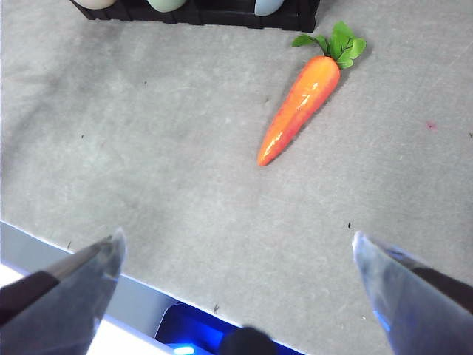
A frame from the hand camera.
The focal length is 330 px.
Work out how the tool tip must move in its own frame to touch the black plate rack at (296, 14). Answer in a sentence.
The gripper should go 0.068 m right, 0.109 m up and 0.343 m forward.

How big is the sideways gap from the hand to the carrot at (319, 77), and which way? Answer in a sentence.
Measured sideways from the fingers, the position of the carrot at (319, 77) is 0.085 m right.

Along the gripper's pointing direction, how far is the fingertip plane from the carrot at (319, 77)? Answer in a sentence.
The gripper's remaining advance to be level with the carrot at (319, 77) is 0.263 m.

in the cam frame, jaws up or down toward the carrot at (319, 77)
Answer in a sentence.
From the wrist cam's viewpoint, getting the tool on the carrot at (319, 77) means going up.

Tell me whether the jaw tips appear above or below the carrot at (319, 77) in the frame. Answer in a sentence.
In the frame, the jaw tips are below the carrot at (319, 77).

